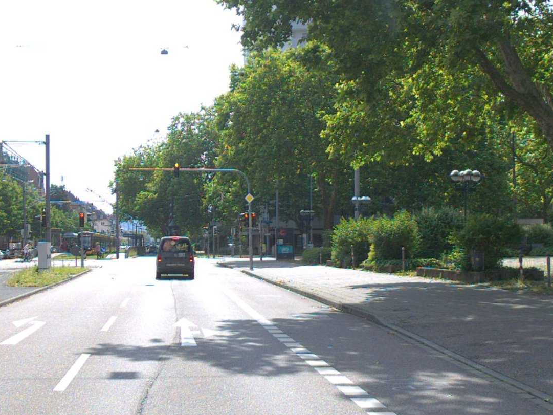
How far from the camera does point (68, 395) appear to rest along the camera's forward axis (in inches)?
316

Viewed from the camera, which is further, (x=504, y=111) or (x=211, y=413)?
(x=504, y=111)

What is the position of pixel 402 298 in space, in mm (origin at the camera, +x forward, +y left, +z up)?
(21290, -3200, -2216)

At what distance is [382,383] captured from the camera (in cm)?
914

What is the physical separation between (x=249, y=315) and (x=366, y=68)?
8518 millimetres

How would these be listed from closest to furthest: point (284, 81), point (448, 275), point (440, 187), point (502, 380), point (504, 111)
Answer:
point (502, 380)
point (448, 275)
point (504, 111)
point (284, 81)
point (440, 187)

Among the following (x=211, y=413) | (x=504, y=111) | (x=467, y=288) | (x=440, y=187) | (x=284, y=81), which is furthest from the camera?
(x=440, y=187)

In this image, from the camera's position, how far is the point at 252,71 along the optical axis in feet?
226

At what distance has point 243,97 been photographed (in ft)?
209

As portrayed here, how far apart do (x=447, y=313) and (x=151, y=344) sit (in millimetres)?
7078

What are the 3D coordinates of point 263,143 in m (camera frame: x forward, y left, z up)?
(61.40, 0.99, 4.50)

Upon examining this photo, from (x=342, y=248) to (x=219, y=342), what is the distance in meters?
31.0

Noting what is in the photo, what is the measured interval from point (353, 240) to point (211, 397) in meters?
35.2

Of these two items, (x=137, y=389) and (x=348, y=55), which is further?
(x=348, y=55)

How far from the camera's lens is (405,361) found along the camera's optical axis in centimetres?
1098

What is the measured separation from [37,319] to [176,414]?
32.0 ft

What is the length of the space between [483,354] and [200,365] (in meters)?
3.91

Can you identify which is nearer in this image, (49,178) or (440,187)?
(49,178)

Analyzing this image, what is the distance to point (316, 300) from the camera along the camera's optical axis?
23.5 metres

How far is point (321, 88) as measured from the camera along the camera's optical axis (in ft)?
197

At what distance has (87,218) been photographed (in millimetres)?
47487

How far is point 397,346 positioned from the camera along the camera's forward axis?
42.0 ft

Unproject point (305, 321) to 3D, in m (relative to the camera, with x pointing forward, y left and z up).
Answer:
(16.94, -0.58, -2.23)
